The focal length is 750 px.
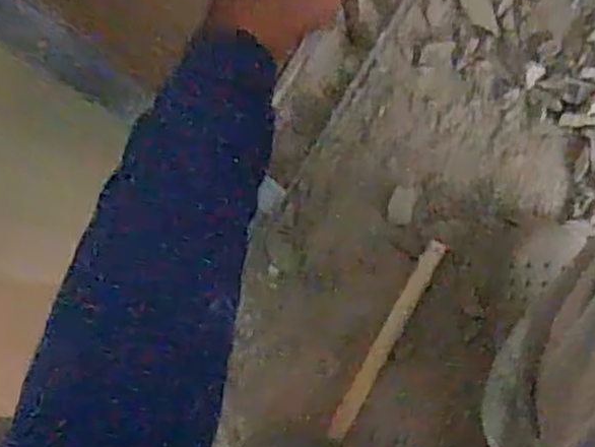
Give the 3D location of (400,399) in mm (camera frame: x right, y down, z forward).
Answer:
(109, 189, 783)

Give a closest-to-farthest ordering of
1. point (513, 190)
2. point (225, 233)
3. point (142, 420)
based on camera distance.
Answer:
point (142, 420), point (225, 233), point (513, 190)

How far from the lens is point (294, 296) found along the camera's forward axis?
0.83m

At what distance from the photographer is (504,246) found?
0.78 meters

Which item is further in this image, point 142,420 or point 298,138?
point 298,138

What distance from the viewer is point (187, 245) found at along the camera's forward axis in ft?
1.31

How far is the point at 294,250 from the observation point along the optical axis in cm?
83.8

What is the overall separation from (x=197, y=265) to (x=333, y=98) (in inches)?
19.25

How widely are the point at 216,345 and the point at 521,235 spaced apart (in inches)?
19.10

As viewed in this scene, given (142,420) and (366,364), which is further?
(366,364)

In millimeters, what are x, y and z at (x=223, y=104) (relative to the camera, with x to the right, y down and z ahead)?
(-39, -64, 422)

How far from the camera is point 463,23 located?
833 millimetres

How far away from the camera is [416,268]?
79.3cm

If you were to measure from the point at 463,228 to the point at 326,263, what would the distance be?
156mm

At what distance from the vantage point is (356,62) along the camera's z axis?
2.770ft

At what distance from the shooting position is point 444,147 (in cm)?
79.8

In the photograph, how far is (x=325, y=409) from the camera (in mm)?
789

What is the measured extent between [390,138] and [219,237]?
0.45 metres

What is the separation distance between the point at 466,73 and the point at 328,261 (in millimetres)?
255

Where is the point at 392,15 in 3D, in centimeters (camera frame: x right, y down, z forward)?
(10.5, -22.7, 84.2)

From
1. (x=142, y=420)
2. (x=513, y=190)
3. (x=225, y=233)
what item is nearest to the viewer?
(x=142, y=420)

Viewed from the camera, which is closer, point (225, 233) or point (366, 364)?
point (225, 233)

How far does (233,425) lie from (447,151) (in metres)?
0.38
